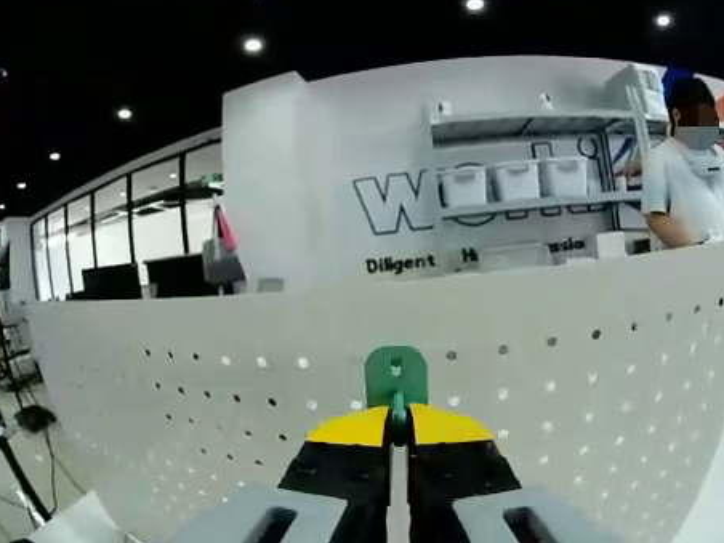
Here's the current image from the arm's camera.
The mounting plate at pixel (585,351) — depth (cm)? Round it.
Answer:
14 centimetres
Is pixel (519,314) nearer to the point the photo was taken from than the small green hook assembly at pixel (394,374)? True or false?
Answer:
False
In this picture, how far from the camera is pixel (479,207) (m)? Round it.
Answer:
1.91 metres
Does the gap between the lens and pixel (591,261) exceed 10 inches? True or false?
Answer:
False
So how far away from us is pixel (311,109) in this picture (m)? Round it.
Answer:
2.60 metres
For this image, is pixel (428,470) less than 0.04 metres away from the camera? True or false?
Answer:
False
